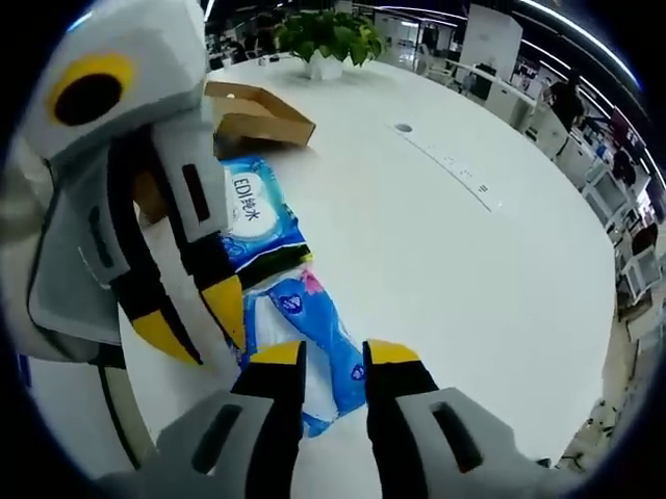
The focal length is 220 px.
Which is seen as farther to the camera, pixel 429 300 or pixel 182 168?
pixel 429 300

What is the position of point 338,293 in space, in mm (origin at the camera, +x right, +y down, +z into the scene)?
(5, 48, 215)

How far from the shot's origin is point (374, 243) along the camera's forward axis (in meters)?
0.247

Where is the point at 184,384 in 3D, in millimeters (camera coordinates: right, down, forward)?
(-155, 145, 154)

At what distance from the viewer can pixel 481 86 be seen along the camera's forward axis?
2696 mm

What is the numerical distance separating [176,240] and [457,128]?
0.600 meters

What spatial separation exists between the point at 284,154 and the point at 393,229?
0.221m

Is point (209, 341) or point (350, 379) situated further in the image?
point (209, 341)

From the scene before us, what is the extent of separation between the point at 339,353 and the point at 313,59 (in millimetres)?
804

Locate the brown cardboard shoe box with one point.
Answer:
(260, 111)

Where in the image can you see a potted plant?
[329, 31]

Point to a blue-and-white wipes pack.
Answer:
(255, 213)

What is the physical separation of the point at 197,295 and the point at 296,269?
0.120m

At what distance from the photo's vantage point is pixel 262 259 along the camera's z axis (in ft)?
0.608

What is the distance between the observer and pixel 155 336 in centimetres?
7.8

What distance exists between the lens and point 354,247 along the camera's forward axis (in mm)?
244

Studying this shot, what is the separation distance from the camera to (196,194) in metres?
0.081

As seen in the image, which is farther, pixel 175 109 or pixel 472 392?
pixel 472 392

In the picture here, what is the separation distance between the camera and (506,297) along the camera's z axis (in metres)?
0.207

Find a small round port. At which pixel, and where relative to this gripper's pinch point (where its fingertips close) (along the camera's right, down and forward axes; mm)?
(402,128), offset (134, -305, 276)

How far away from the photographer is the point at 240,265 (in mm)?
178
